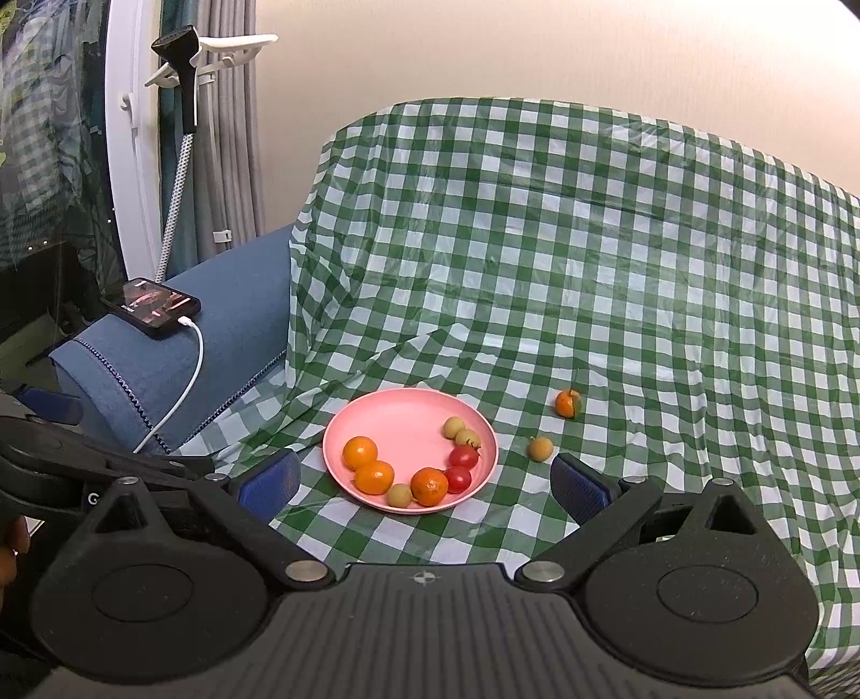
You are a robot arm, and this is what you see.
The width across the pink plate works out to 19 centimeters.
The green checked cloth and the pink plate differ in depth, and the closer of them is the pink plate.
